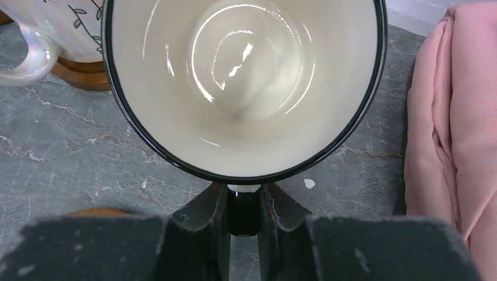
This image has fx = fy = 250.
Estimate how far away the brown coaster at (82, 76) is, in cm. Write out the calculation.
Real size ~ 1.9 cm
Edge pixels: (80, 88), (82, 62)
Apparent size = sqrt((82 - 80)**2 + (88 - 62)**2) = 26 px
Depth = focal length * real size / apparent size = 250 * 1.9 / 26 = 18.3 cm
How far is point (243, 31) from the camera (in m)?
0.114
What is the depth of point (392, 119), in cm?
17.9
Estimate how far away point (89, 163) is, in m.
0.178
